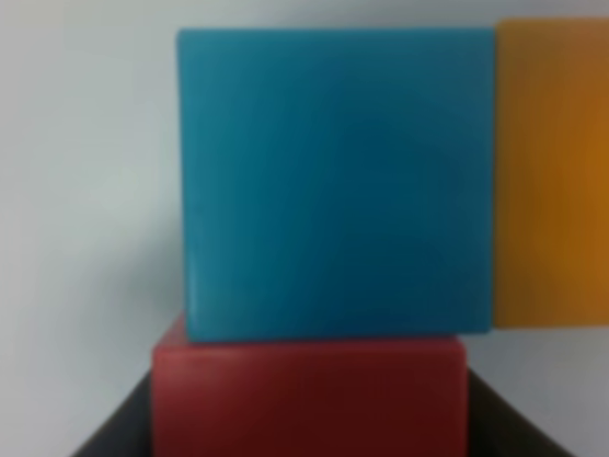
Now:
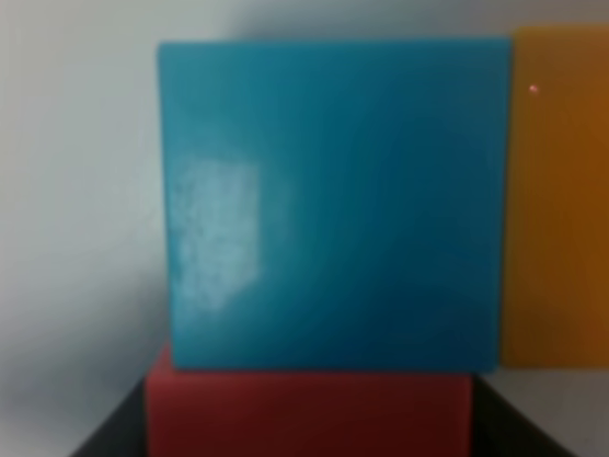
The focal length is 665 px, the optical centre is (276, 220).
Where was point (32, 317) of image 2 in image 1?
[137, 191]
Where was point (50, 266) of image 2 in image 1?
[158, 160]
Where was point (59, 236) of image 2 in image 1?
[169, 141]
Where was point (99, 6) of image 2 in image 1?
[231, 5]
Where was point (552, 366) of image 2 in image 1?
on the gripper
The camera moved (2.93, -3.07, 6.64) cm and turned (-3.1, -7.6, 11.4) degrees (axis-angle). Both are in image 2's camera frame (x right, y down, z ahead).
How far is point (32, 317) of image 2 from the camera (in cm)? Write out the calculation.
Match in image 1: (137, 191)
Lens distortion: small
Without the rotation = (137, 191) rotated by (3.1, 7.6, -11.4) degrees = (220, 175)
Parallax in x = 220 - 32 = 188 px
Pixels from centre = 220 - 276 = -56 px
Depth = (focal length × move right - pixels from centre × move ahead) / parallax = (665 × 2.93 - (-56) × 6.64) / 188 = (1948.45 - (-371.84)) / 188 = 2320.29 / 188 = 12.3 cm
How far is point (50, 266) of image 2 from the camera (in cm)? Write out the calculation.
Match in image 1: (158, 160)
Lens distortion: small
Without the rotation = (158, 160) rotated by (3.1, 7.6, -11.4) degrees = (234, 141)
Parallax in x = 234 - 50 = 184 px
Pixels from centre = 234 - 276 = -42 px
Depth = (focal length × move right - pixels from centre × move ahead) / parallax = (665 × 2.93 - (-42) × 6.64) / 184 = (1948.45 - (-278.88)) / 184 = 2227.33 / 184 = 12.1 cm
